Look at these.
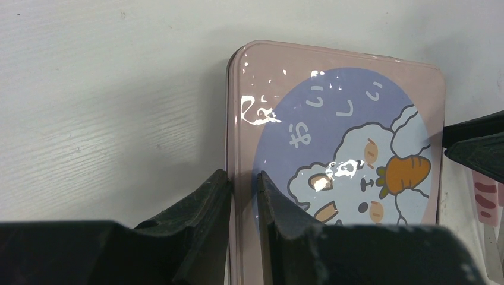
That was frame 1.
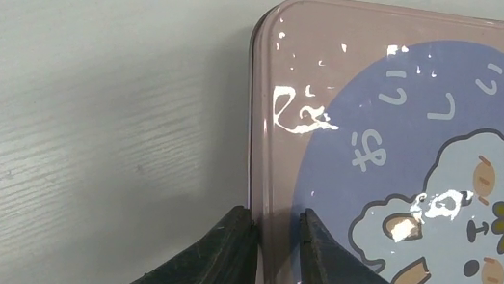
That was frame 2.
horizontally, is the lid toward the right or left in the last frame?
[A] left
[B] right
B
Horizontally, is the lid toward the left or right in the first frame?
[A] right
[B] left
A
